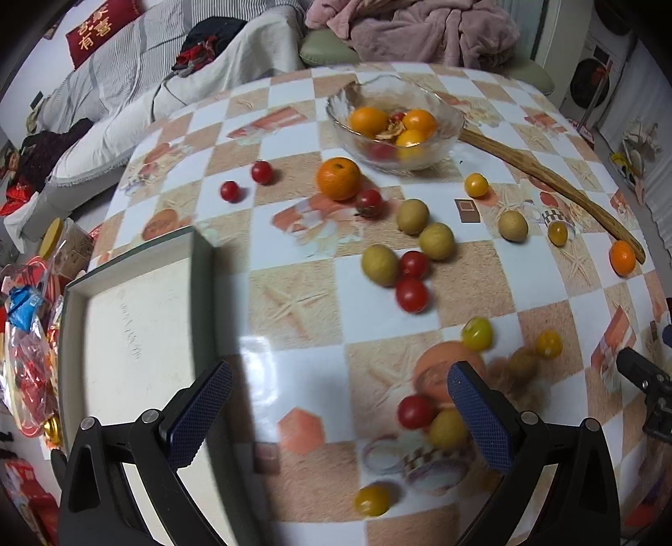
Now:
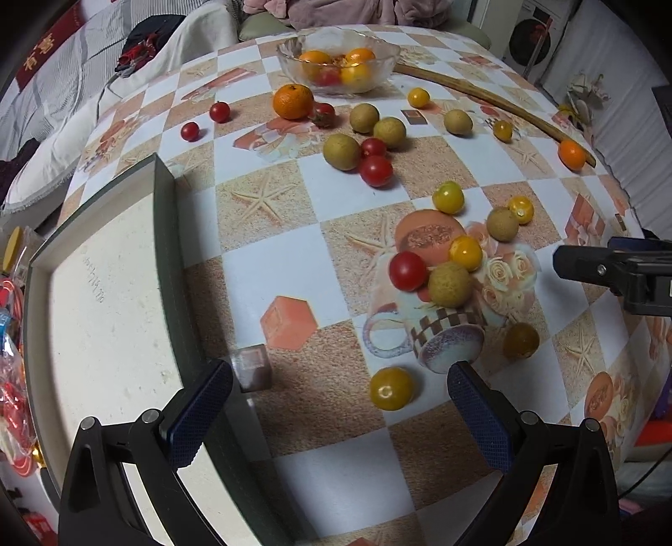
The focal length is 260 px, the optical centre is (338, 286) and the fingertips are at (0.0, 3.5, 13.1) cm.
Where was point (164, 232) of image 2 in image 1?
[198, 314]
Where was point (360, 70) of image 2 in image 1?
[416, 151]
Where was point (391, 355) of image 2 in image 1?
[383, 473]
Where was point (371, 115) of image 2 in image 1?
[420, 219]
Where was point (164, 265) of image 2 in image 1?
[197, 350]
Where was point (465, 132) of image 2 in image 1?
[519, 239]
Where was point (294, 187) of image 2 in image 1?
[326, 296]
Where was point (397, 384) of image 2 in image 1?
[377, 502]
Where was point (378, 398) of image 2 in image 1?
[359, 508]
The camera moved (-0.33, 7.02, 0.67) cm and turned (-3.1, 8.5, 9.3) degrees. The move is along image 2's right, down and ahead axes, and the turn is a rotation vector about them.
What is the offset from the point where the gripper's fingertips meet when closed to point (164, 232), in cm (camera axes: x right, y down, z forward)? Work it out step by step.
In image 1: (198, 314)
Lens distortion: too large to triangulate
Depth ≈ 13.3 cm
Right of the camera ≈ -10.9 cm
Down from the camera ≈ -3.4 cm
Offset = (right, down, depth) - fingertips = (-10.9, -3.4, 13.3) - (0.0, 3.5, 13.1) = (-10.9, -6.9, 0.2) cm
If I closed now, would that point be between the fingertips? no
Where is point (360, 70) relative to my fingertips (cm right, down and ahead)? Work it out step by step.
In image 1: (416, 151)
Lens distortion: too large to triangulate
Depth ≈ 16.9 cm
Right of the camera ≈ 2.0 cm
Down from the camera ≈ -19.1 cm
Offset = (right, down, depth) - fingertips = (2.0, -19.1, 16.9) - (0.0, 3.5, 13.1) = (2.0, -22.6, 3.8) cm
If I closed now, would that point be between the fingertips? no
